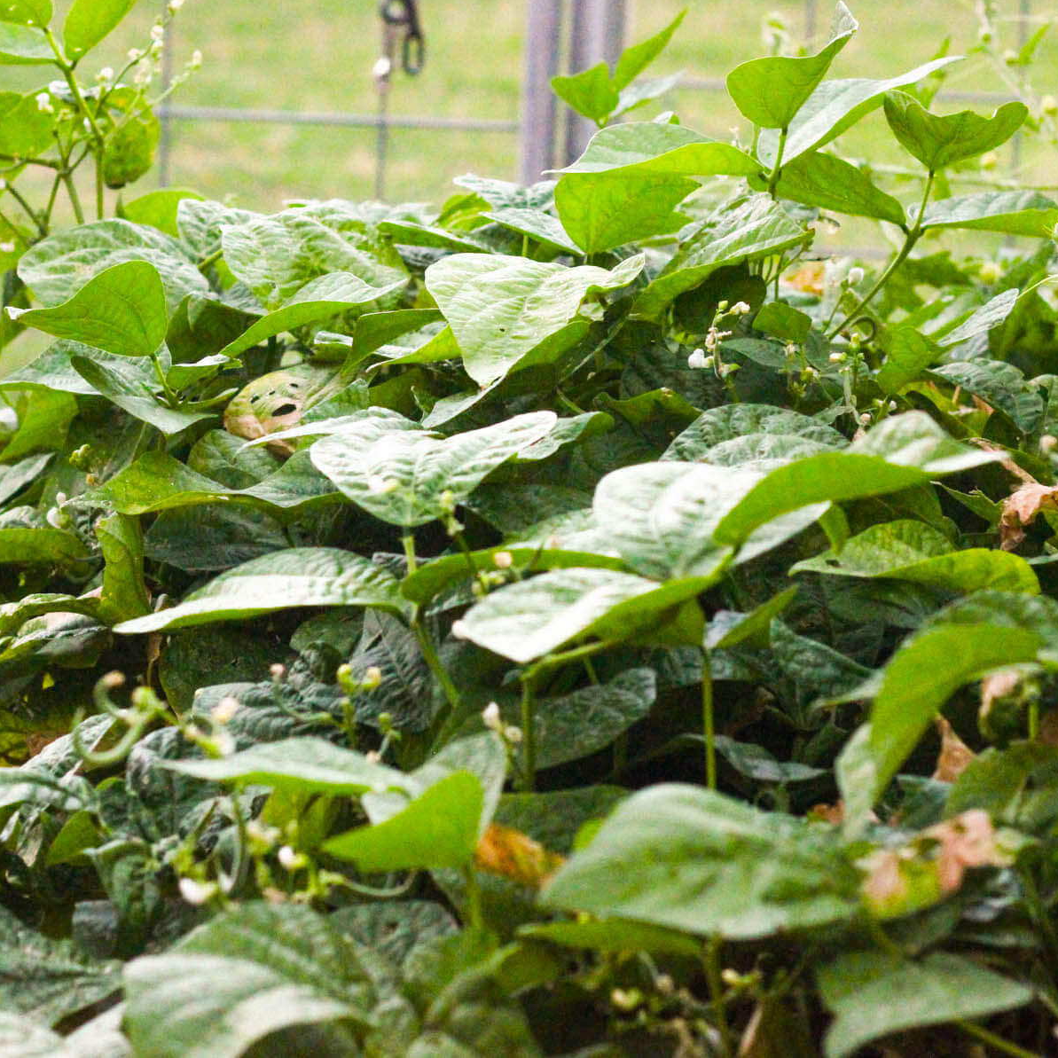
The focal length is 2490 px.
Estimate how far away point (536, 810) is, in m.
0.920
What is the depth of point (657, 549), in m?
0.914
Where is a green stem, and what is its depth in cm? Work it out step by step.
Position in the image: (896, 260)
Edge pixels: (839, 334), (933, 175)
Size in the image = sqrt((933 - 839)^2 + (334 - 175)^2) = 185 px
True size: about 8.1 cm
Depth = focal length * true size / size in the image = 2490 * 8.1 / 185 = 109.0 cm
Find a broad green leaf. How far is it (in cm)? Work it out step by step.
Position in the image: (708, 868)
Edge pixels: (569, 861), (857, 875)
Size in the image = sqrt((857 - 569)^2 + (875 - 861)^2) = 288 px
True size: about 9.8 cm
Depth = focal length * true size / size in the image = 2490 * 9.8 / 288 = 84.7 cm
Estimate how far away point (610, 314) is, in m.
1.094
